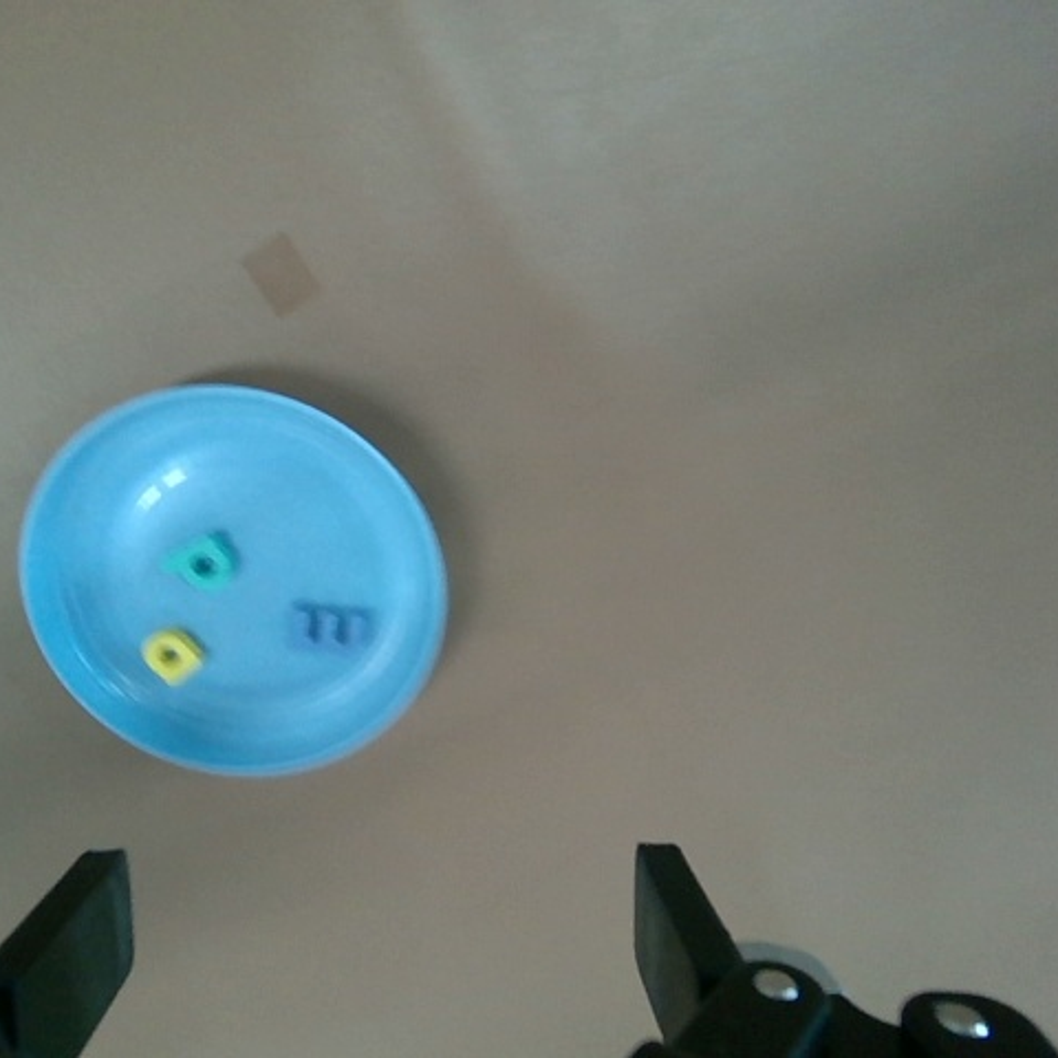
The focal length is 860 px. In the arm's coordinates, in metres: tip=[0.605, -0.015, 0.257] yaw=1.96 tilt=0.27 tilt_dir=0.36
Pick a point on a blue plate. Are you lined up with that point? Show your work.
Blue plate: at (102, 499)
Spot straight below the gripper: (422, 477)
Gap right in the image ~ -0.151 m
Gap up in the image ~ -0.005 m
Image right, in the arm's axes = (cos(yaw), sin(yaw)) = (cos(1.96), sin(1.96)) = (-0.379, 0.925)
Image up, in the arm's axes = (-sin(yaw), cos(yaw)) = (-0.925, -0.379)
Move = gap right * image right + gap up * image up = -0.151 * (-0.379, 0.925) + (-0.005) * (-0.925, -0.379) = (0.062, -0.138) m
Goal = tip + move = (0.605, -0.015) + (0.062, -0.138) = (0.667, -0.153) m
Distance to move = sqrt(0.062**2 + (-0.138)**2) = 0.151 m
Lined up (within 0.02 m)? 0.151 >= 0.02, so no
